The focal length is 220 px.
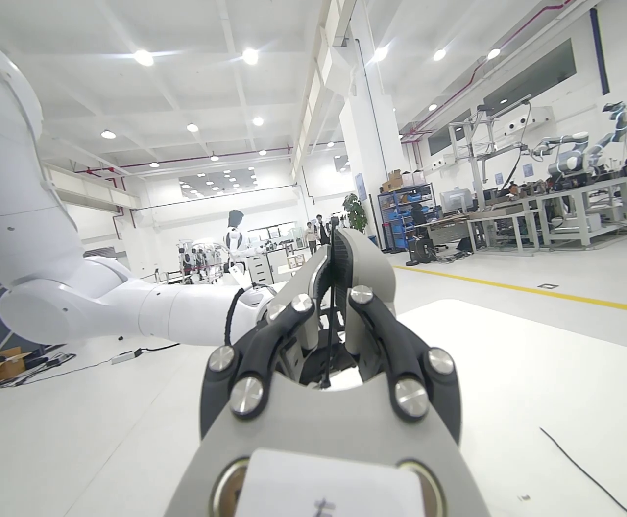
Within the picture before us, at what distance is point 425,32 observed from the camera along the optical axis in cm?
445.0

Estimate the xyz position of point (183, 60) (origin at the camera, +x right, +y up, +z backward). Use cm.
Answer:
(-273.1, 332.4, -400.5)

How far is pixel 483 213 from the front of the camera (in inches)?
139.31

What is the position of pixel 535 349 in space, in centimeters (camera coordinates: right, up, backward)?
(42.1, -22.2, -45.2)

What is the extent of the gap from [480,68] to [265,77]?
530.1 cm

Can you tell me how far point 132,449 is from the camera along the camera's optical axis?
128.1cm

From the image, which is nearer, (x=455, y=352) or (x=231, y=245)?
(x=455, y=352)

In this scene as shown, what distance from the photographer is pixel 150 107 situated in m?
4.672

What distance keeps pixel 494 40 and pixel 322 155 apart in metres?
4.739

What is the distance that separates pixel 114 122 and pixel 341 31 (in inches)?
202.24

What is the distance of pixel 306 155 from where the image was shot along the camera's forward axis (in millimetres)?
6867

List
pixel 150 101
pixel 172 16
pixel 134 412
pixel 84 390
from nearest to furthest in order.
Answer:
pixel 134 412 < pixel 84 390 < pixel 172 16 < pixel 150 101

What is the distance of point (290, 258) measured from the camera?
3084 mm

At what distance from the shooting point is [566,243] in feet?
10.420

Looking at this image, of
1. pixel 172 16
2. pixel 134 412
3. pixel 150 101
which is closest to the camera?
pixel 134 412

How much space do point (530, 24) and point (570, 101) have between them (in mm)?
1837

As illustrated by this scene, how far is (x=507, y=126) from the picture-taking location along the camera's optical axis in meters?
4.545

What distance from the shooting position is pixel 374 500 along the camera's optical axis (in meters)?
0.042

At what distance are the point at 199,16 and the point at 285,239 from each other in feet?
15.915

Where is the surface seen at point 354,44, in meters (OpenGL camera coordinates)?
(0.418, 3.750, -4.135)

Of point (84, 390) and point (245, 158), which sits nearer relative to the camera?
point (84, 390)

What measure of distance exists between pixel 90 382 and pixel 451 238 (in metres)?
5.326

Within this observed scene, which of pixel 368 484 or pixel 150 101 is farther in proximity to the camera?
pixel 150 101
